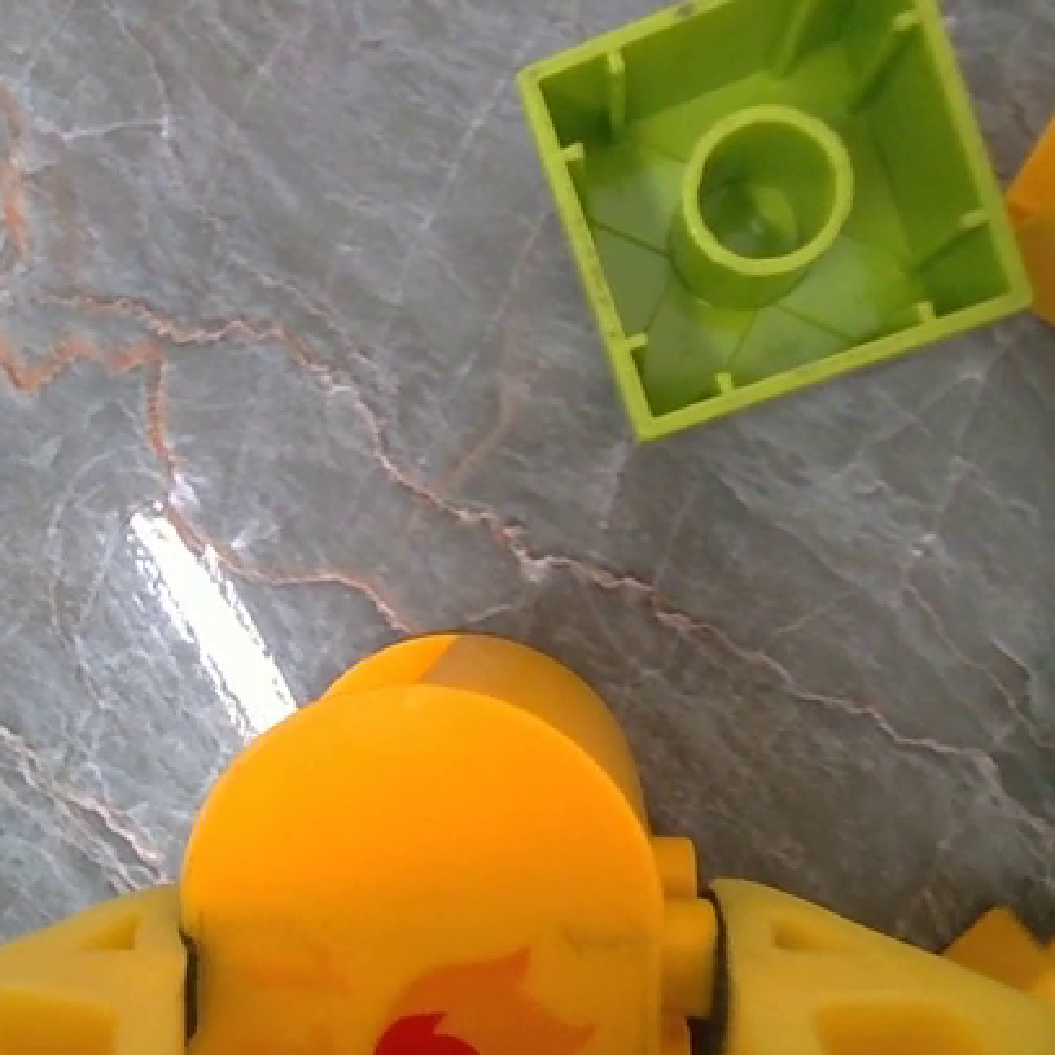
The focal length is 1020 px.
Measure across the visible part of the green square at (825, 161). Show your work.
Real span ≈ 3.1 cm
Edges: (573, 248), (970, 112)
Span in the image = √((970 - 573)² + (248 - 112)²) = 420 px
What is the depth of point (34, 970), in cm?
7.4
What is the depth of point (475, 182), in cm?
10.5
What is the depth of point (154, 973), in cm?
7.3
